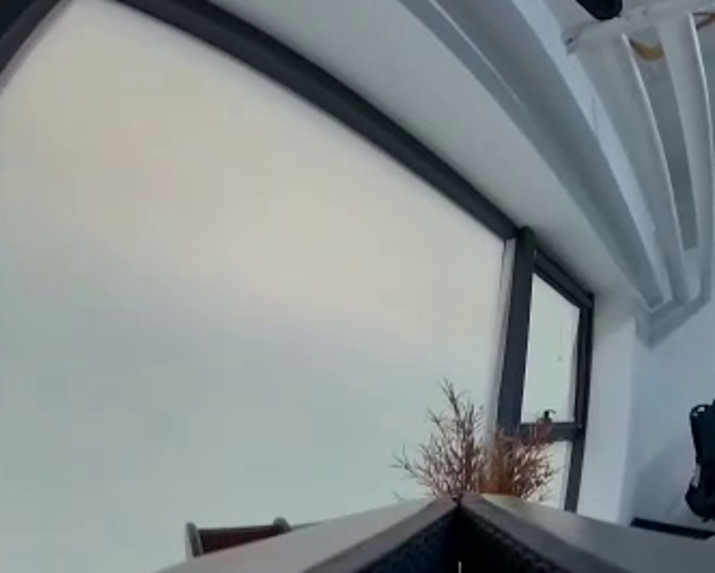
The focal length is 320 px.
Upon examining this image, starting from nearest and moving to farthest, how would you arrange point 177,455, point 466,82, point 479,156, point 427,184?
point 177,455, point 466,82, point 479,156, point 427,184

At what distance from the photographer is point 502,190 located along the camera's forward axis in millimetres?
1086

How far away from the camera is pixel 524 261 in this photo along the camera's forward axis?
1221 millimetres

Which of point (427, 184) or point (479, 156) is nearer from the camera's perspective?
point (479, 156)

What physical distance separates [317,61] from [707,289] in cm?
273.4

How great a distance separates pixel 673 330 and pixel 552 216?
6.403 feet

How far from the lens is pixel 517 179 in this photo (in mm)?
1000

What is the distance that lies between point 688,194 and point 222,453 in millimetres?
3727

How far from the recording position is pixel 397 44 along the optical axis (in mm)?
684

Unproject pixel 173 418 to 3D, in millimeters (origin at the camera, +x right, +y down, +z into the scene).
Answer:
(-361, 235, 581)

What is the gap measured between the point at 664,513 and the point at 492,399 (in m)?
2.142

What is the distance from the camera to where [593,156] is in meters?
1.039

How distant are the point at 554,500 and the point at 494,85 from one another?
1.969 m

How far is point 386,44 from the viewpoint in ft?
2.271

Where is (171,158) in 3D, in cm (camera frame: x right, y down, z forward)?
(-38.7, -26.5, 65.7)

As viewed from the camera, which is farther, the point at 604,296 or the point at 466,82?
the point at 604,296

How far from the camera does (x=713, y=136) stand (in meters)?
1.570

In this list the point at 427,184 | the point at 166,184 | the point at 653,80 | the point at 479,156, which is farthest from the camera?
the point at 653,80

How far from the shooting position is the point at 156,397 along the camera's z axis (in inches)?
22.58

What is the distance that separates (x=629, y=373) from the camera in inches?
53.54

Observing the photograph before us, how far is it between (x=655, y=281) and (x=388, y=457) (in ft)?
7.346

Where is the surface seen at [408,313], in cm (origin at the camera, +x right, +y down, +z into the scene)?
(14.4, 7.7, 94.0)

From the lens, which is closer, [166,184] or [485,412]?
[166,184]
